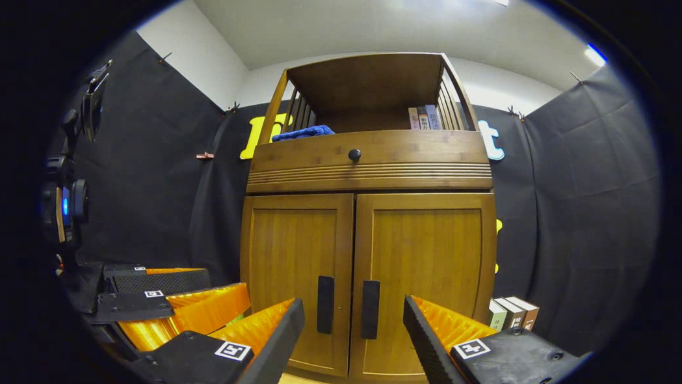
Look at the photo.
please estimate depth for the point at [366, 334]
Roughly 29.5 cm

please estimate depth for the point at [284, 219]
Roughly 43.7 cm

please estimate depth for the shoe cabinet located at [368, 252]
Roughly 37.0 cm

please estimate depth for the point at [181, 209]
Roughly 81.3 cm

